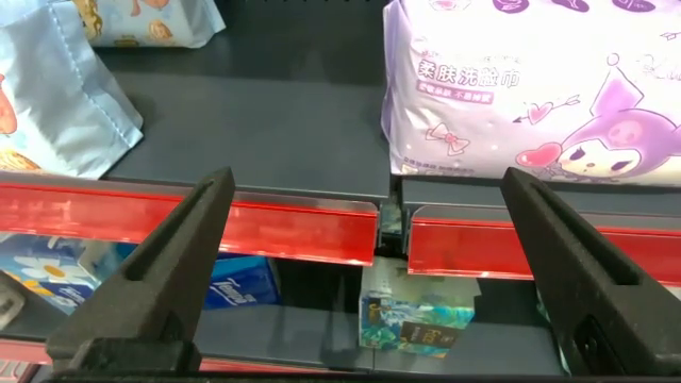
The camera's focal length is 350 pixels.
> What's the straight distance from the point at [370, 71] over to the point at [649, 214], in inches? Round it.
9 inches
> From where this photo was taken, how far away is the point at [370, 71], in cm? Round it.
32 centimetres
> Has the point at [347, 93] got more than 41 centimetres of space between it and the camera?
no
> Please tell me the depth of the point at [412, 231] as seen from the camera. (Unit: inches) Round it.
9 inches
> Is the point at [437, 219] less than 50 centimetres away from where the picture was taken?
yes
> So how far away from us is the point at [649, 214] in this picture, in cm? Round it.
21 centimetres
